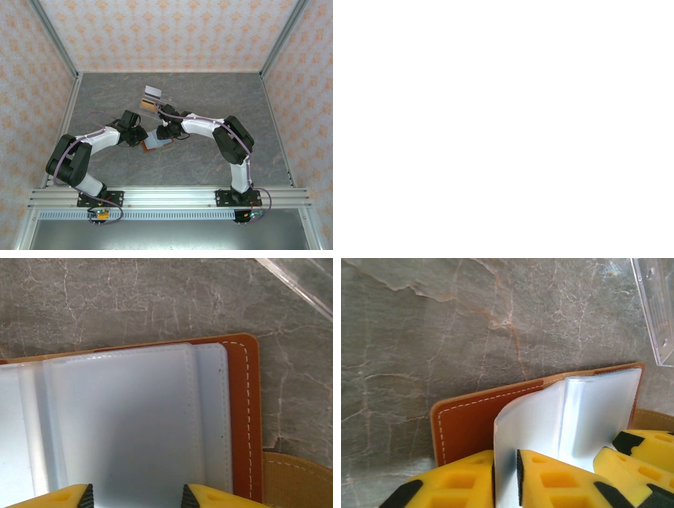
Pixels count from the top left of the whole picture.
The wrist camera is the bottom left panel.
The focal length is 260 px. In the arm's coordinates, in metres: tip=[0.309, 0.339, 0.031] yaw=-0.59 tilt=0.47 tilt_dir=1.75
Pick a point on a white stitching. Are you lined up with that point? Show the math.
White stitching: at (248, 409)
Where the gripper would land: (141, 491)
Offset right in the picture ≈ 0.036 m
Offset up in the picture ≈ 0.033 m
Picture right, in the arm's axes = (cos(yaw), sin(yaw)) = (cos(-0.59), sin(-0.59)) = (0.831, -0.556)
Picture up, in the arm's axes = (-sin(yaw), cos(yaw)) = (0.556, 0.831)
Move = offset right * picture right + offset up * picture up = 0.036 * (0.831, -0.556) + 0.033 * (0.556, 0.831) = (0.048, 0.007) m
Target = tip + move = (0.309, 0.339) + (0.048, 0.007) = (0.357, 0.346) m
Distance to move = sqrt(0.048^2 + 0.007^2) = 0.049 m
Lined up (within 0.02 m)? 0.049 >= 0.02, so no
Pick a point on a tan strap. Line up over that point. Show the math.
Tan strap: at (302, 483)
Where the gripper would land: (141, 491)
Offset right in the picture ≈ 0.054 m
Offset up in the picture ≈ 0.007 m
Picture right, in the arm's axes = (cos(yaw), sin(yaw)) = (cos(-0.59), sin(-0.59)) = (0.831, -0.556)
Picture up, in the arm's axes = (-sin(yaw), cos(yaw)) = (0.556, 0.831)
Move = offset right * picture right + offset up * picture up = 0.054 * (0.831, -0.556) + 0.007 * (0.556, 0.831) = (0.049, -0.024) m
Target = tip + move = (0.309, 0.339) + (0.049, -0.024) = (0.358, 0.315) m
Distance to move = sqrt(0.049^2 + (-0.024)^2) = 0.055 m
Lined up before the move (within 0.02 m)? 0.055 >= 0.02, so no
